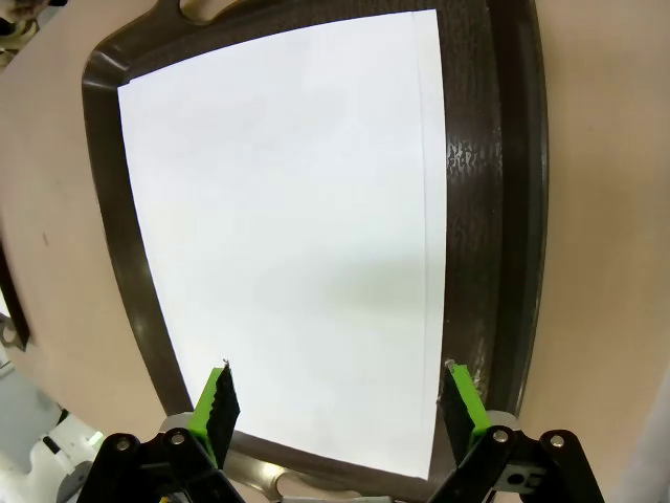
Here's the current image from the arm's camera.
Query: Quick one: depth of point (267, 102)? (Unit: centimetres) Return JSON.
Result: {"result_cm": 18.2}
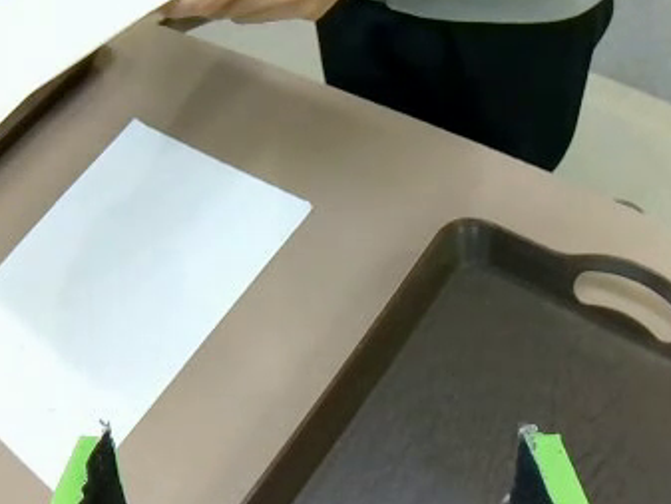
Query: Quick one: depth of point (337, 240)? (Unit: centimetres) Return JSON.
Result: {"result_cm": 55.3}
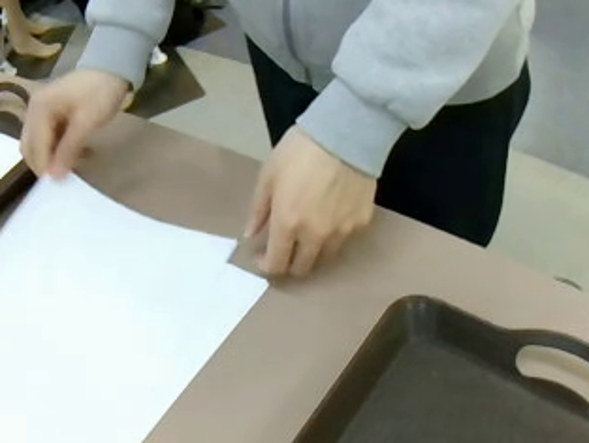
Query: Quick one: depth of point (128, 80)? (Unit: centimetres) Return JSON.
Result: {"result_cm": 64.2}
